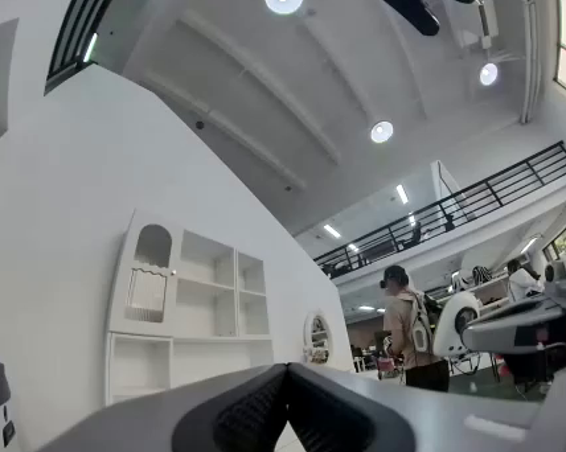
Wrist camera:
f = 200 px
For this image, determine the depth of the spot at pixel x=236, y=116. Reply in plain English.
The spot at pixel x=236, y=116 appears at a camera distance of 4.83 m.
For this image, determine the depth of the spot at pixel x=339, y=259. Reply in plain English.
The spot at pixel x=339, y=259 appears at a camera distance of 5.61 m.
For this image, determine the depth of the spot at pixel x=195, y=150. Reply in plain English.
The spot at pixel x=195, y=150 appears at a camera distance of 2.05 m.
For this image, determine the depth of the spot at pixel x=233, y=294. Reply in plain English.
The spot at pixel x=233, y=294 appears at a camera distance of 1.21 m.
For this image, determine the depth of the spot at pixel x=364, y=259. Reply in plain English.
The spot at pixel x=364, y=259 appears at a camera distance of 5.14 m.
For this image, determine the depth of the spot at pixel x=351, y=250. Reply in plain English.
The spot at pixel x=351, y=250 appears at a camera distance of 5.42 m.
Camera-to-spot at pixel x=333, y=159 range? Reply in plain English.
Measured from the camera, the spot at pixel x=333, y=159 is 6.00 m away.
